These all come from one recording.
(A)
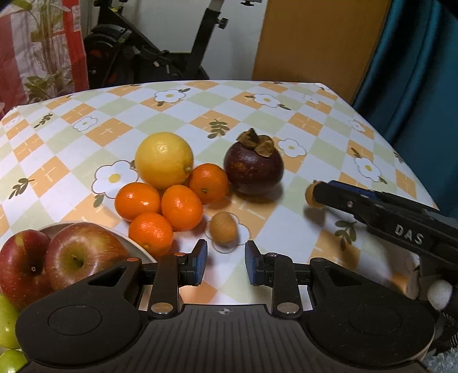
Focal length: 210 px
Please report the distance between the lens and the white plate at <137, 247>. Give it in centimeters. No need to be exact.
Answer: ~15 cm.
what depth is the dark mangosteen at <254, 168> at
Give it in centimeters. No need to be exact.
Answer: ~19 cm.
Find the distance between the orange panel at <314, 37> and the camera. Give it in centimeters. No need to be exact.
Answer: ~42 cm.
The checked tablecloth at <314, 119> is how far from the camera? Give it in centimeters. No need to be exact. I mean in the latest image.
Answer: ~36 cm.
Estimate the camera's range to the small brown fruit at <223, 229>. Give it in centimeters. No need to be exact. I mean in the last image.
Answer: ~17 cm.
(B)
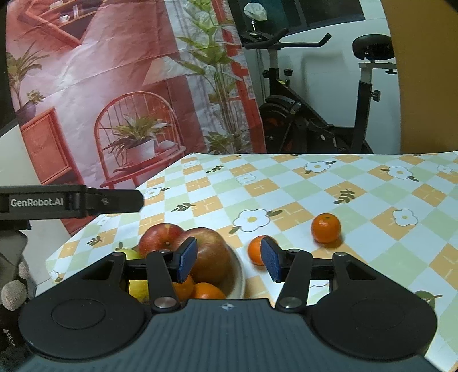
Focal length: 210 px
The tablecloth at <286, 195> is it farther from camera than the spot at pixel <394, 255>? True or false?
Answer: True.
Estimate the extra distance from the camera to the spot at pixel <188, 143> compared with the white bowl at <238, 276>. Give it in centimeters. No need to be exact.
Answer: ~86 cm.
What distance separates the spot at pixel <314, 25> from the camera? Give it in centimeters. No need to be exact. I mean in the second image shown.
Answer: ~104 cm.
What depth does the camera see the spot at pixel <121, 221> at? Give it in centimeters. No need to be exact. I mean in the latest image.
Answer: ~42 cm.
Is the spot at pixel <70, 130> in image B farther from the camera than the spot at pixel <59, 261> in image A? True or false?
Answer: True.
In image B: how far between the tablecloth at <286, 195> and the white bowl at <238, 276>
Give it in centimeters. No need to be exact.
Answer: ~20 cm.
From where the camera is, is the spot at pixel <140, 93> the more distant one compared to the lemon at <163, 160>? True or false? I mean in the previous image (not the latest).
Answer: True.
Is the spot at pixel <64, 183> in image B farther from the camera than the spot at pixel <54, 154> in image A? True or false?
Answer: True.
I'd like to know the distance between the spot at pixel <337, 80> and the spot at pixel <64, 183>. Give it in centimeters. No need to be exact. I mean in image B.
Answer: ~157 cm.
